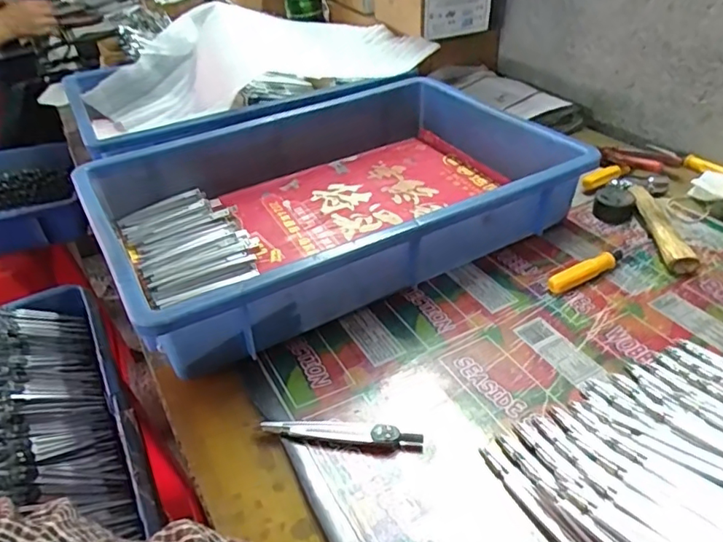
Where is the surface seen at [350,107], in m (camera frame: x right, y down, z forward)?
(-0.013, -0.199, 0.672)

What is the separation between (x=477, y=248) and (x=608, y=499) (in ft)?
0.823

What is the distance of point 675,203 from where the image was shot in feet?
1.896

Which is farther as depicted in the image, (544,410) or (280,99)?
(280,99)

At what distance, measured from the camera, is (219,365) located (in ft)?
1.390

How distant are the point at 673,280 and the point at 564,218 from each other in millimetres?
119

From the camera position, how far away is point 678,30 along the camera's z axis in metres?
0.617

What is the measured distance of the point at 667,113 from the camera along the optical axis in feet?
2.113

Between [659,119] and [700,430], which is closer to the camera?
[700,430]

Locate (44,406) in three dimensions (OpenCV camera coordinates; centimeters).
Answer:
(-31.4, 13.4, 54.8)

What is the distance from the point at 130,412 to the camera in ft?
1.697

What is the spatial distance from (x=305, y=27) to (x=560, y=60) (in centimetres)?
39.9

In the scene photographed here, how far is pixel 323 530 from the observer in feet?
1.058

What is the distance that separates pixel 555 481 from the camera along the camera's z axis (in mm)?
323

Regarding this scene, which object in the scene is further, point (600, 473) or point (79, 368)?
point (79, 368)

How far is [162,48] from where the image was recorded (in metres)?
0.819

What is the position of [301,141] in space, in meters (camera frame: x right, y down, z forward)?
(-0.072, -0.155, 0.663)

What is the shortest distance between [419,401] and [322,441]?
0.244 ft

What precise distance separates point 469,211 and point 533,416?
0.169 m

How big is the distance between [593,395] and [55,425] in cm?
48.8

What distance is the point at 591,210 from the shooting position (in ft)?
1.888

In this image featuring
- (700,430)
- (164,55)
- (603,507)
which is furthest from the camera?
(164,55)

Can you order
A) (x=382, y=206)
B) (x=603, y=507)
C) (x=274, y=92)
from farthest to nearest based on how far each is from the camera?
(x=274, y=92) → (x=382, y=206) → (x=603, y=507)
